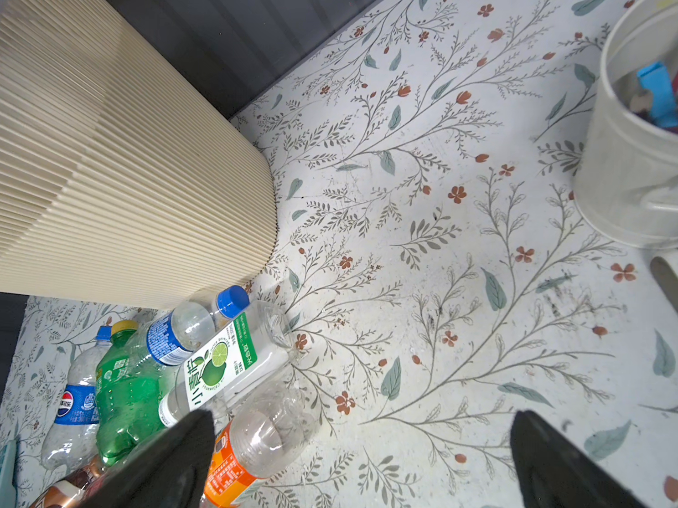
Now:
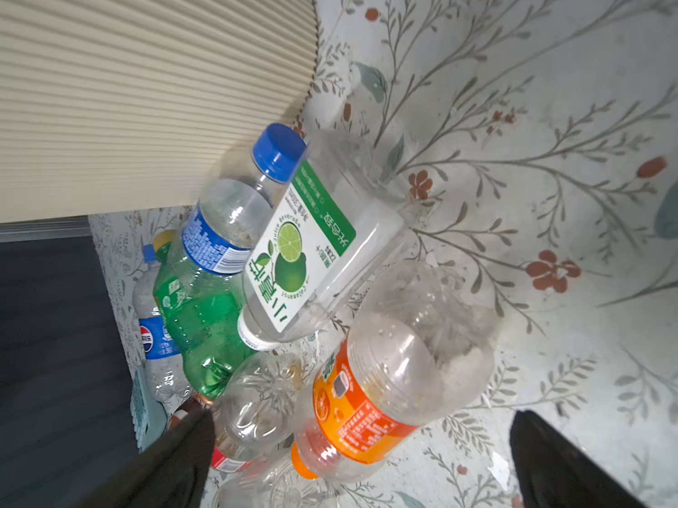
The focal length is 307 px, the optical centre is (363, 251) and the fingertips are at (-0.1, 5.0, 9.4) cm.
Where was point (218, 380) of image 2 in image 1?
[122, 449]
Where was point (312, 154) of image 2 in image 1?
[248, 310]
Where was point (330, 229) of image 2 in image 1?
[245, 353]
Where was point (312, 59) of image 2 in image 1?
[267, 256]
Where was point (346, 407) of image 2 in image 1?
[218, 459]
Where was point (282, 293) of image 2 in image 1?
[203, 385]
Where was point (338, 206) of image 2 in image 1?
[253, 342]
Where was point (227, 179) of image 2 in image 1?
[196, 303]
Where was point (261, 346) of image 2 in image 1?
[171, 422]
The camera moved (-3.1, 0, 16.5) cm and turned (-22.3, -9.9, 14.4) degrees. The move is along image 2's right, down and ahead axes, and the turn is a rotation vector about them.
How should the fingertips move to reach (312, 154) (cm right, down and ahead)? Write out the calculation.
Same point in image 1: (248, 310)
Lens distortion: small, but non-square pixels can throw off triangulation
Estimated depth ~ 16.0 cm
Right of the camera ~ -2.7 cm
Down from the camera ~ -4.7 cm
Offset = (right, down, depth) - fingertips = (-2.7, -4.7, 16.0) - (-0.1, 5.0, 9.4) = (-2.6, -9.7, 6.6) cm
Between the fingers? no
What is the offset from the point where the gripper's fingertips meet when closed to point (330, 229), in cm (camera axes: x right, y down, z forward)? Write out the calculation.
Same point in image 1: (245, 353)
Lens distortion: small, but non-square pixels can throw off triangulation
Estimated depth ~ 15.9 cm
Right of the camera = (x - centre x) * depth / focal length = (330 - 363) * 15.9 / 307 = -1.7 cm
Down from the camera = (y - centre y) * depth / focal length = (229 - 251) * 15.9 / 307 = -1.1 cm
Offset = (right, down, depth) - fingertips = (-1.7, -1.1, 15.9) - (-0.1, 5.0, 9.4) = (-1.6, -6.1, 6.5) cm
Between the fingers? no
